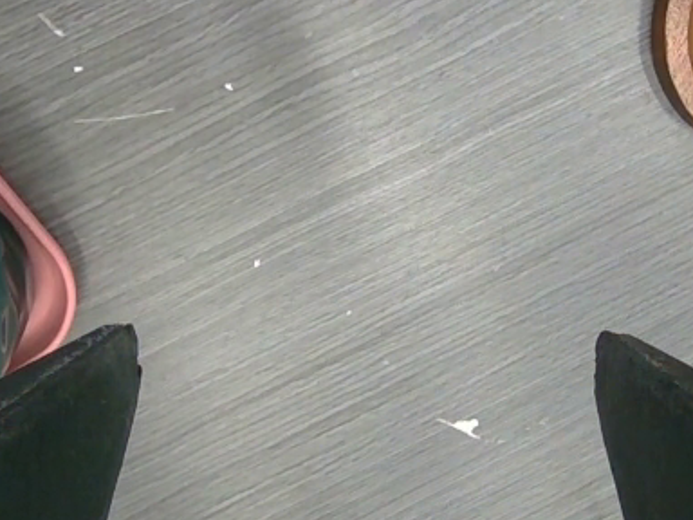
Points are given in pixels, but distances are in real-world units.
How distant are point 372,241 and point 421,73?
73 mm

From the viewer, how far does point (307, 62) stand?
1.003 ft

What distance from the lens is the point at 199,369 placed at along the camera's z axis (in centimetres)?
34.2

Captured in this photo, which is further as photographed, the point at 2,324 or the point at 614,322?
the point at 614,322

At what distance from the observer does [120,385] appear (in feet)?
0.462

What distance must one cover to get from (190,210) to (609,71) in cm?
18.4

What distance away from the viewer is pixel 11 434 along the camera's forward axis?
0.329ft

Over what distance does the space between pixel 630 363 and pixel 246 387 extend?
0.243 m

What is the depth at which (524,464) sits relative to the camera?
38.1cm

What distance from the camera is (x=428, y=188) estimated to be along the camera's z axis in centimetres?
32.9

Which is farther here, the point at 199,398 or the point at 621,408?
the point at 199,398

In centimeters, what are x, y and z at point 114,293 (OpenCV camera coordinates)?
(-9.5, 1.4, 32.5)

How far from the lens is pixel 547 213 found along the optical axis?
1.116ft

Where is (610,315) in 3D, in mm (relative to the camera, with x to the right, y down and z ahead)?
(124, 26, 361)

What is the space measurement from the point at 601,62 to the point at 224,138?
15.9cm

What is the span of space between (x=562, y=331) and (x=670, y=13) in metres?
0.146

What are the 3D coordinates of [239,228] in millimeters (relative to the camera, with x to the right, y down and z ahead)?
(-44, -13, 324)

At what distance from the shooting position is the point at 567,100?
32.5 centimetres

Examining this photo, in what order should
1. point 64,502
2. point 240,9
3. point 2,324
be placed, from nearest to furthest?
point 64,502
point 2,324
point 240,9

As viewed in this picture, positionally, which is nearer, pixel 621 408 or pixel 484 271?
pixel 621 408

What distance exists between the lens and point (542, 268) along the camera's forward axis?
348 millimetres

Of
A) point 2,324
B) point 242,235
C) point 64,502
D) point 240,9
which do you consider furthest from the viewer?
point 242,235

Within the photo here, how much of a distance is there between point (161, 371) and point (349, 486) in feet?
0.346
